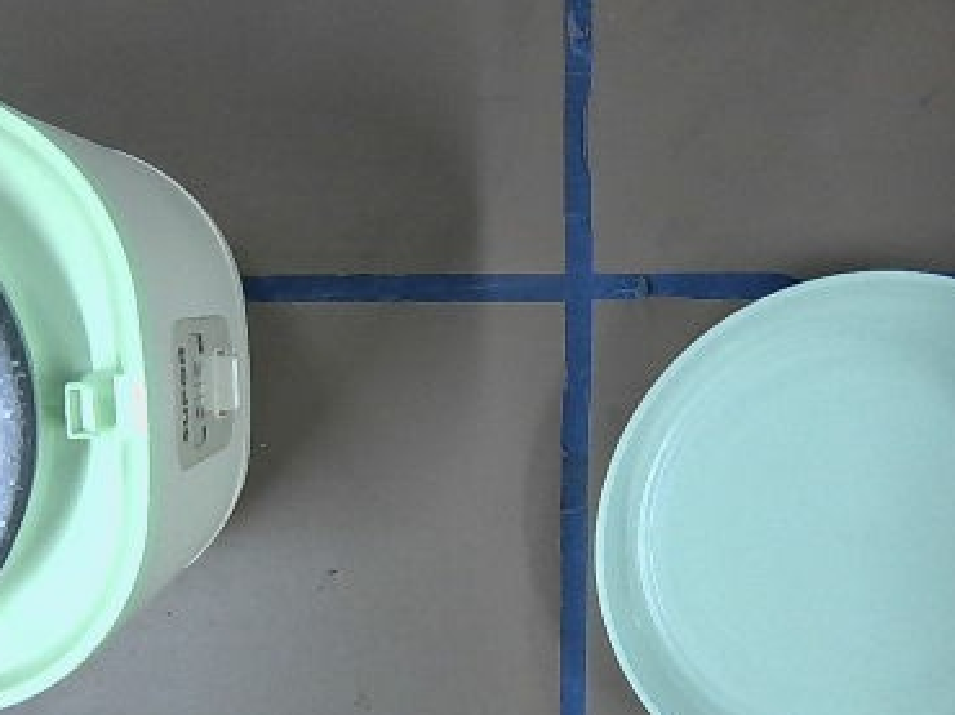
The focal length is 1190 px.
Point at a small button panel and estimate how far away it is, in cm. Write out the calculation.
Position in the image: (202, 393)
Opposite edges: (205, 318), (211, 455)
Apparent span = √((211 - 205)² + (455 - 318)²) = 137 px
Physical span ≈ 4.1 cm
Distance = focal length × physical span / apparent span = 1190 × 4.1 / 137 = 35.6 cm
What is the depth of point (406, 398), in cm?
45.5
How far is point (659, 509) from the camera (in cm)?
44.1
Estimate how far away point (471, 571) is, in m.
0.463
